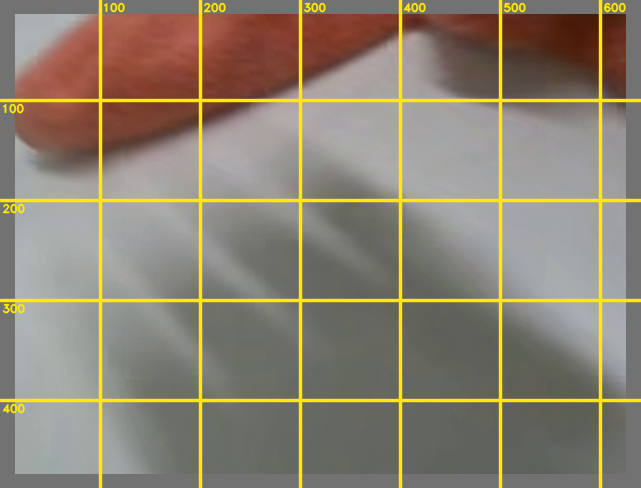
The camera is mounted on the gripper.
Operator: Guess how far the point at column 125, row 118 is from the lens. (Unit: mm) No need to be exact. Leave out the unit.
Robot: 299
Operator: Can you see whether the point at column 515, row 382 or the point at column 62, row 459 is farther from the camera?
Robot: point at column 62, row 459
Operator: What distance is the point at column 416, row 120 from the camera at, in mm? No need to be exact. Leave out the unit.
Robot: 259
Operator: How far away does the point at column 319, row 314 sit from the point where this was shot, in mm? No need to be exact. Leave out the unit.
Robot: 223
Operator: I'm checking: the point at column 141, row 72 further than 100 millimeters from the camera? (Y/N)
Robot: Y.
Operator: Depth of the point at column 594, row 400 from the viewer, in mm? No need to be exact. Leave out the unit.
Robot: 180
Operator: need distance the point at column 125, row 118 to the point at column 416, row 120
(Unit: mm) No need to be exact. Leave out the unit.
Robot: 105
